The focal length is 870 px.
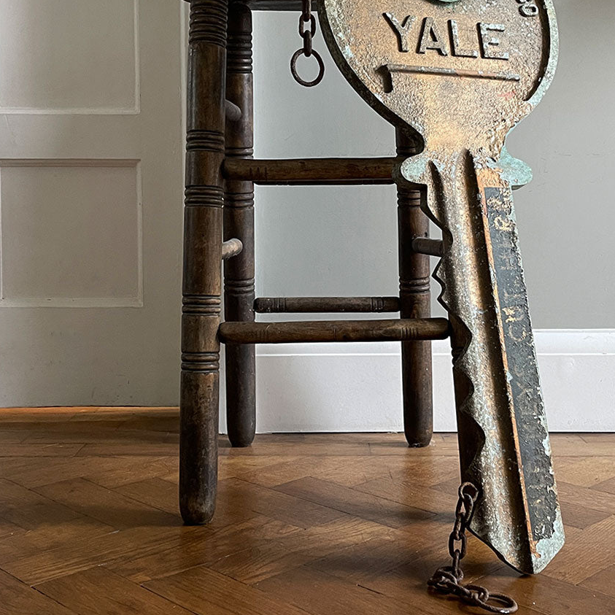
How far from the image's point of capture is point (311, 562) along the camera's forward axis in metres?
1.00

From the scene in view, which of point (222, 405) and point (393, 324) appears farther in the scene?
point (222, 405)

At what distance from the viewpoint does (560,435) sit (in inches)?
62.2

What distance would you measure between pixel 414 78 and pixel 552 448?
776mm

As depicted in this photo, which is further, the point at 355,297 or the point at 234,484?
the point at 355,297

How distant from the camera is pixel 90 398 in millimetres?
1859

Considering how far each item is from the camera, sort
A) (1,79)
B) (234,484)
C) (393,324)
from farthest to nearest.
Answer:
(1,79)
(234,484)
(393,324)

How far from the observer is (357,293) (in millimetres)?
1631

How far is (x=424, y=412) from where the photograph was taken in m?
1.48

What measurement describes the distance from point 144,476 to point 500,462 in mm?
613

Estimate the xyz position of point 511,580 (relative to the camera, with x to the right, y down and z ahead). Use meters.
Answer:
(0.22, 0.29, 0.95)

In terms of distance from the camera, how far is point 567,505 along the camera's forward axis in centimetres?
119

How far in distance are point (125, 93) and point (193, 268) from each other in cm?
83

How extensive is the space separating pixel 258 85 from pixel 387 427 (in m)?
0.67

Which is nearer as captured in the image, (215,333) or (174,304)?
(215,333)

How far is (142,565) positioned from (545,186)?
1.01m

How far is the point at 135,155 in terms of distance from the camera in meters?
1.80

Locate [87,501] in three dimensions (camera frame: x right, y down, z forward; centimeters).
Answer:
(-30, 27, 121)

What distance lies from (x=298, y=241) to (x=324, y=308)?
212 mm

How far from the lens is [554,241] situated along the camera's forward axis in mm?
1612

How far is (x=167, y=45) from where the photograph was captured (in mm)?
1787

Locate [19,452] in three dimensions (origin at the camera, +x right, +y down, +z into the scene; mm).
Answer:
(-482, 242, 1481)

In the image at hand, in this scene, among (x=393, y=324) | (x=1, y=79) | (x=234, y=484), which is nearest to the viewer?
(x=393, y=324)
